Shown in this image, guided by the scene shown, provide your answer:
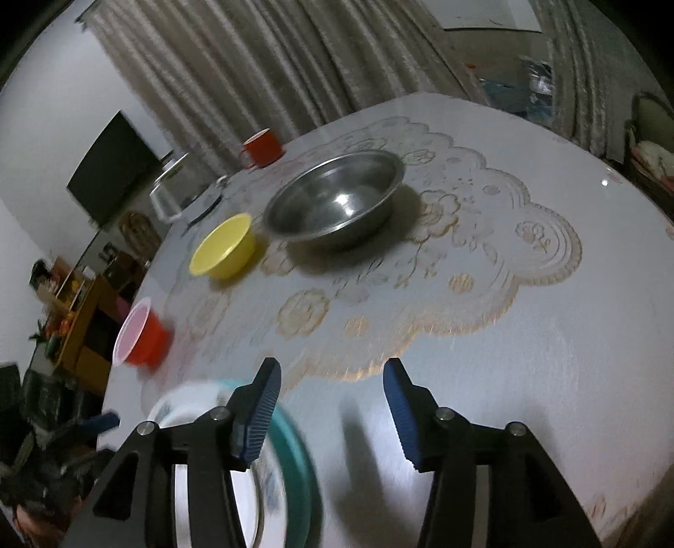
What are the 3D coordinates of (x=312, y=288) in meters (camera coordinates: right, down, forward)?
(-0.019, -0.006, 0.265)

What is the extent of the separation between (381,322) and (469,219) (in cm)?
14.1

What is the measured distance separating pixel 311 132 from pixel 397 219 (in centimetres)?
58.0

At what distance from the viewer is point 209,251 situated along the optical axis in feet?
1.25

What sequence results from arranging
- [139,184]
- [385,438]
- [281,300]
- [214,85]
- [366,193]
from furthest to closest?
[139,184] → [214,85] → [366,193] → [281,300] → [385,438]

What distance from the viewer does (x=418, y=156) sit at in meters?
0.34

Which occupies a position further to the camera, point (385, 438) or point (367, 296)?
point (367, 296)

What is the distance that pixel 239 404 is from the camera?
0.260 ft

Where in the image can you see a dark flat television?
[114, 173]

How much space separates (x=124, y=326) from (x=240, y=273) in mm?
245

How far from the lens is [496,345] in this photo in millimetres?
152

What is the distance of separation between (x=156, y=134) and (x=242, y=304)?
199.1 centimetres

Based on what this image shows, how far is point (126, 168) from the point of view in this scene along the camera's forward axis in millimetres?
1427

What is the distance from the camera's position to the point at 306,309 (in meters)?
0.25

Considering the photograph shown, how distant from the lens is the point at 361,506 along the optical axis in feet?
0.41

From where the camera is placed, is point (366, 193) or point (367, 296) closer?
point (367, 296)

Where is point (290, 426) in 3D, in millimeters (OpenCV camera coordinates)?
(-31, 101, 178)

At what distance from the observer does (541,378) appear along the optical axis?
12.3 cm
